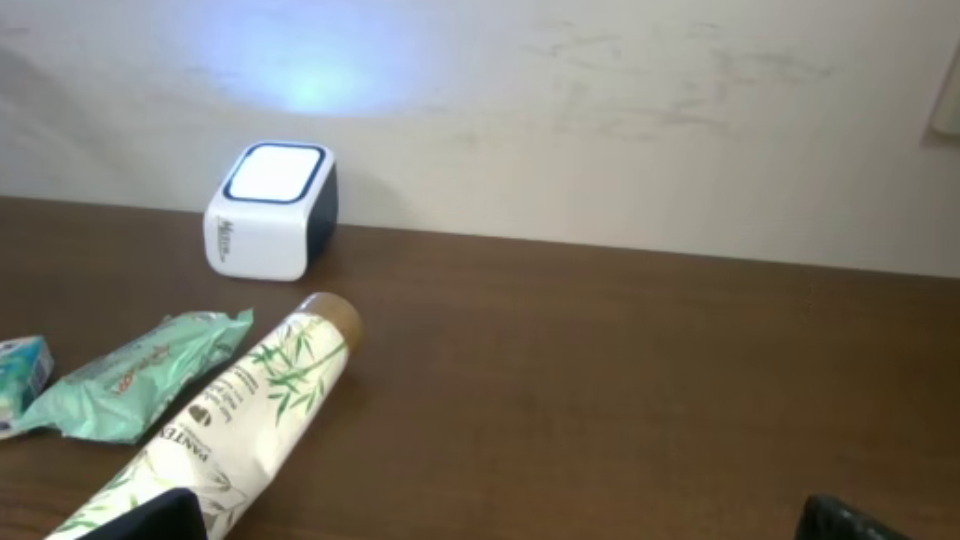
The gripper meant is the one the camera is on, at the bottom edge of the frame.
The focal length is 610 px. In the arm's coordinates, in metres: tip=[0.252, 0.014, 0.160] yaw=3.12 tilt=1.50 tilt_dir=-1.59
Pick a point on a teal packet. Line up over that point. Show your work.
Teal packet: at (106, 399)
Spot straight below the gripper: below the image
Gap right in the image ≈ -0.207 m
Gap up in the image ≈ 0.190 m
Image right, in the arm's axes = (cos(yaw), sin(yaw)) = (cos(3.12), sin(3.12)) = (-1.000, 0.022)
Image up, in the arm's axes = (-sin(yaw), cos(yaw)) = (-0.022, -1.000)
Move = gap right × image right + gap up × image up = -0.207 × (-1.000, 0.022) + 0.190 × (-0.022, -1.000) = (0.203, -0.195) m
Goal = tip + move = (0.252, 0.014) + (0.203, -0.195) = (0.455, -0.181) m
Length of the move = √(0.203² + (-0.195)²) = 0.281 m
Lined up before the move (within 0.02 m)? 0.281 ≥ 0.02, so no
